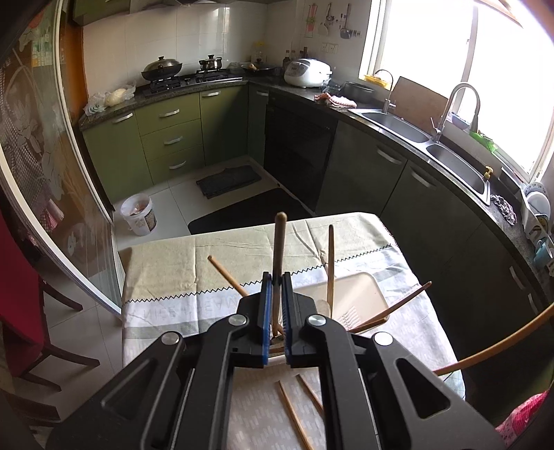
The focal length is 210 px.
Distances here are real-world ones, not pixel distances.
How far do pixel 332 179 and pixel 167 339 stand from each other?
1.180 metres

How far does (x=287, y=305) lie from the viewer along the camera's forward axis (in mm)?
91

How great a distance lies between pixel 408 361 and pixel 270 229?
1.353 feet

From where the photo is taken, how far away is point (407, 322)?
324 mm

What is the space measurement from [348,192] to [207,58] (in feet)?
5.654

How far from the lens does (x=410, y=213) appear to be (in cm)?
79.7

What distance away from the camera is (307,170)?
4.244 feet

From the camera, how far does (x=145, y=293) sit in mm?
328

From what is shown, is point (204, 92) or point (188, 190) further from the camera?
point (188, 190)

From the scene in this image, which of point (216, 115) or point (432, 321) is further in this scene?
point (216, 115)

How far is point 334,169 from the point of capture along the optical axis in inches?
43.32

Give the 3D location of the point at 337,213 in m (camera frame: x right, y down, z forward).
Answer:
(0.369, -0.079, 1.235)

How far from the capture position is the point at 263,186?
1.682 meters

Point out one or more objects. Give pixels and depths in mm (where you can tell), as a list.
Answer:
- pale tablecloth [172,269]: 371 mm
- white plastic holder [360,298]
- curved light stick [502,346]
- dark wooden chopstick [278,263]: 120 mm

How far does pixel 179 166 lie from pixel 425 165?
162.4 centimetres

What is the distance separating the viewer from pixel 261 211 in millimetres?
1499

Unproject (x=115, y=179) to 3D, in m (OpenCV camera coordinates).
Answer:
(-1.180, -0.355, 1.227)

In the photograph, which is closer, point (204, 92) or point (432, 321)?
point (432, 321)
